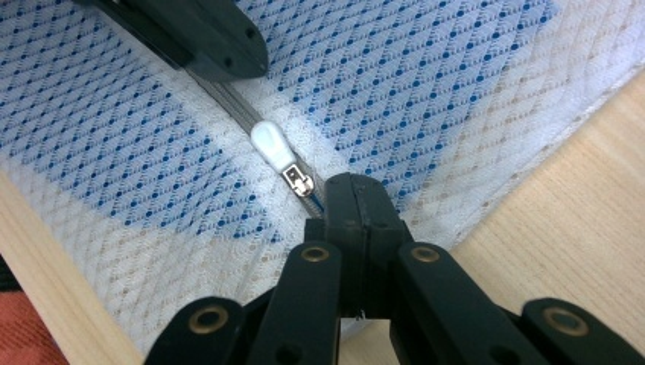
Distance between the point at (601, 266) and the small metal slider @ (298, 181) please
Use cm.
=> around 10.2 cm
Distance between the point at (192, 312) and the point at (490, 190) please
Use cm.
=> around 9.7 cm
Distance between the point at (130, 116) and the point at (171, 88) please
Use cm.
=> around 2.0 cm
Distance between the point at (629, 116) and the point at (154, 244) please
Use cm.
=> around 17.1 cm
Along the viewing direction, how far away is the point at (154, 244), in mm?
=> around 121 mm
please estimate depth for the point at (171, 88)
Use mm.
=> around 129 mm
